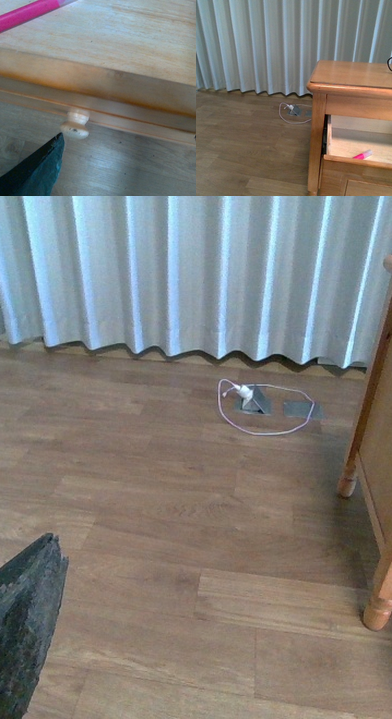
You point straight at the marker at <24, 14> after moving 114 mm to the left and 62 mm up.
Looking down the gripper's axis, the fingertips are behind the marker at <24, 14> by 139 mm.
